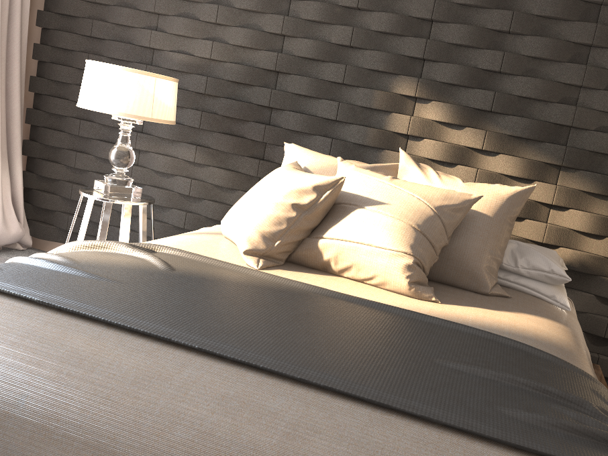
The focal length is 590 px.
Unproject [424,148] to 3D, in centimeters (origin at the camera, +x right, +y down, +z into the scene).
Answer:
(63, -42, 306)

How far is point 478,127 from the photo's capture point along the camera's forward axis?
9.74 ft

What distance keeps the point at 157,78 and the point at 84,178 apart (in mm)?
1207

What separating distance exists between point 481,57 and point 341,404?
2229 millimetres

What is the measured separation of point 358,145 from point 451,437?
2.19 m

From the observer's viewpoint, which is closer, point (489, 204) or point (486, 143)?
point (489, 204)

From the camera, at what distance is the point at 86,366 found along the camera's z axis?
132cm

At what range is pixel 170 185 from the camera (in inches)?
143

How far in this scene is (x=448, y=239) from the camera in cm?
227

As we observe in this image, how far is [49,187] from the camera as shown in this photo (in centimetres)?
394

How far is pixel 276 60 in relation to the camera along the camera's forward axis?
129 inches

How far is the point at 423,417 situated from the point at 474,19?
2.33 meters

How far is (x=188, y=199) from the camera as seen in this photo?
142 inches

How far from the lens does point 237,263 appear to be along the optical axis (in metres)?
2.15

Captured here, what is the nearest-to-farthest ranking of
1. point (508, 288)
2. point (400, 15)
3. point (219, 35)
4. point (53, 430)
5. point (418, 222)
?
point (53, 430) < point (418, 222) < point (508, 288) < point (400, 15) < point (219, 35)

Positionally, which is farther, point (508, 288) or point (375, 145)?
point (375, 145)

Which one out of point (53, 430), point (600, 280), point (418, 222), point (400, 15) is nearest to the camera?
point (53, 430)

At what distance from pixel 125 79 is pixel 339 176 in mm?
1281

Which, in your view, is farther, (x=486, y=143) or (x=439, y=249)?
(x=486, y=143)

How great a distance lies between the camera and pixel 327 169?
262 centimetres

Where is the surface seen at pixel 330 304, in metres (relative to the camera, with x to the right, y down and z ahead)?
(0.08, 0.23, 1.78)

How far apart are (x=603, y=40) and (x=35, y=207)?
3.47m

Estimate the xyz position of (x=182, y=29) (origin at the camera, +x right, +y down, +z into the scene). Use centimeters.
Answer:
(-69, -113, 345)
